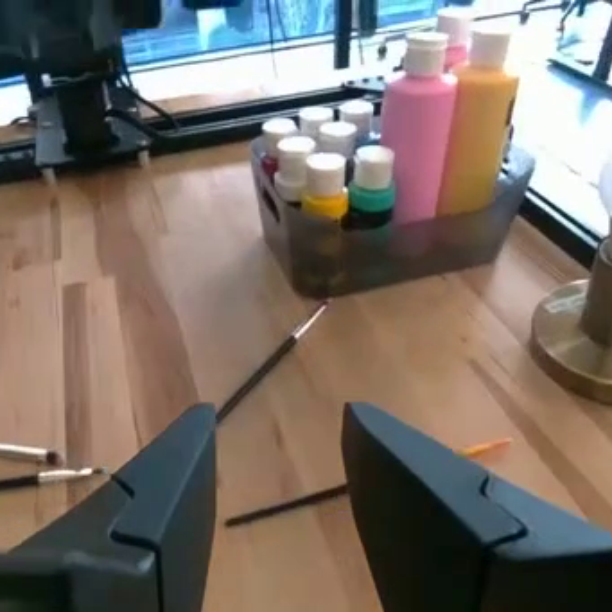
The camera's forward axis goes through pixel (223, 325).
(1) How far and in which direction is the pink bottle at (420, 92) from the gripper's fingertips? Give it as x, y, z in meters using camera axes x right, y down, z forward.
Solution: [0.116, -0.174, 0.284]
